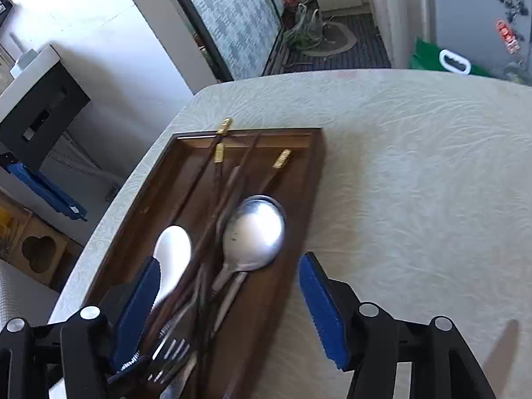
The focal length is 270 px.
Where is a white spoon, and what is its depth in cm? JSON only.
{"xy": [172, 256], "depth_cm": 21.4}
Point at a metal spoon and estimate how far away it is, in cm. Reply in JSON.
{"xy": [252, 233], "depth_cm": 19.5}
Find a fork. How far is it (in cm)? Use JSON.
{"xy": [168, 353], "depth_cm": 17.2}
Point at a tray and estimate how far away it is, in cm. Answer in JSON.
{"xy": [159, 207], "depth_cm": 28.4}
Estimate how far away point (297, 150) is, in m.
0.248
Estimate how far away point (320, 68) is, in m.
1.297
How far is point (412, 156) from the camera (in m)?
0.202
